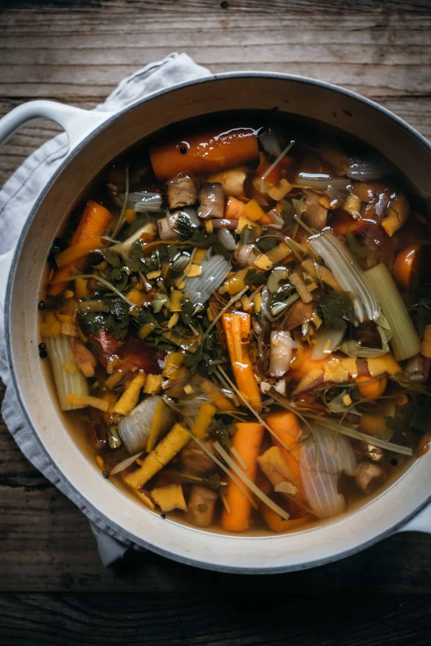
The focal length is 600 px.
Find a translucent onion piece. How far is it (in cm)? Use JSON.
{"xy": [326, 470], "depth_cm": 36.0}
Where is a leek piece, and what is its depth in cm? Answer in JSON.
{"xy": [395, 313], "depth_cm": 35.7}
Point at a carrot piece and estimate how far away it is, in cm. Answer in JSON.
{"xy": [233, 491], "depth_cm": 36.2}
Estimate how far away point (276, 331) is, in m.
0.353
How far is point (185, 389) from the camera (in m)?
0.355
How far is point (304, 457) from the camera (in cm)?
35.8
